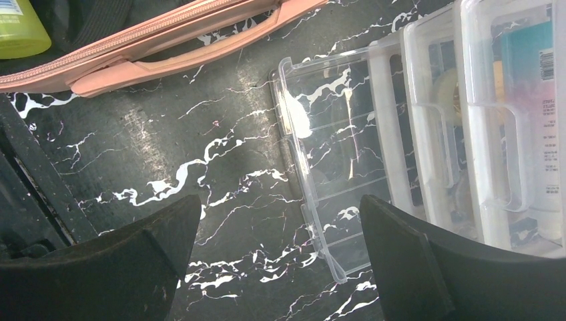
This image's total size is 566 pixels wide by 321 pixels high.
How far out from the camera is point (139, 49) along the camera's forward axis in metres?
0.202

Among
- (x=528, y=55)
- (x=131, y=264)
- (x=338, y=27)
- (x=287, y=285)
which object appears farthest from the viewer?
(x=287, y=285)

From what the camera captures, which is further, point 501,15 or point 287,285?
point 287,285

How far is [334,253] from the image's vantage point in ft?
1.210

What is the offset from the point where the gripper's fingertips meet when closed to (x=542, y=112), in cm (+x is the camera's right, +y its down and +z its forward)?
(16.4, -5.1, 3.0)

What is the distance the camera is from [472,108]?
219 millimetres

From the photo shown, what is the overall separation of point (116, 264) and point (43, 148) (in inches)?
11.18

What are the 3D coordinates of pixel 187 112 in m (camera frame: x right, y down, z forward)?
(-0.101, -0.054, 0.305)

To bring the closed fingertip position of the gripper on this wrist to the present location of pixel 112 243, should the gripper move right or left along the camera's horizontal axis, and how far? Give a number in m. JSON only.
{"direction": "left", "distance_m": 0.047}

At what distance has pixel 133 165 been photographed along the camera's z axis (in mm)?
300

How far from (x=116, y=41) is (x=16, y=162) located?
200mm

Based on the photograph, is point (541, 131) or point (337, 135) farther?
point (337, 135)

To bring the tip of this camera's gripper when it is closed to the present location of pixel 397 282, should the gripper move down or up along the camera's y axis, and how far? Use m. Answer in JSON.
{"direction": "down", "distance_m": 0.023}

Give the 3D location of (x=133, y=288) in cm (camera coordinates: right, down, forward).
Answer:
(-4.4, 3.6, 8.4)

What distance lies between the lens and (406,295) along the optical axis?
0.095 m

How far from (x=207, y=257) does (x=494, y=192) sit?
0.290 meters

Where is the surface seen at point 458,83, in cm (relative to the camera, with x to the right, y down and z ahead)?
(13.6, -6.2, 22.3)

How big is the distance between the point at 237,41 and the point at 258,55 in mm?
83

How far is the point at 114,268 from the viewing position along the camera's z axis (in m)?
0.074

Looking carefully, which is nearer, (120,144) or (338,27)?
(120,144)

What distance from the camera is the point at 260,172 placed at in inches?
13.05

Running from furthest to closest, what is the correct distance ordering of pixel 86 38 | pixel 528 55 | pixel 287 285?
1. pixel 287 285
2. pixel 86 38
3. pixel 528 55

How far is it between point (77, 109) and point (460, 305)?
0.337 meters

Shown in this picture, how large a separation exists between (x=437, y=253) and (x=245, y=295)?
12.51 inches

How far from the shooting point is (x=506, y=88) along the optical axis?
201 mm

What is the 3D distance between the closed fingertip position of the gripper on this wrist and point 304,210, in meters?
0.206

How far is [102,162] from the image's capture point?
294 millimetres
